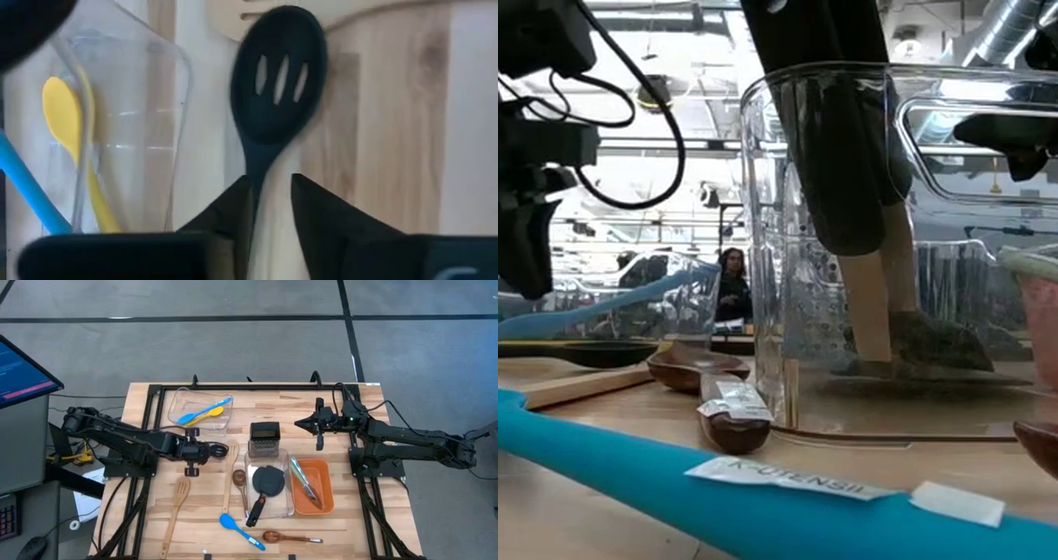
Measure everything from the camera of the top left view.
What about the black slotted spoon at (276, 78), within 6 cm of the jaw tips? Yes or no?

No

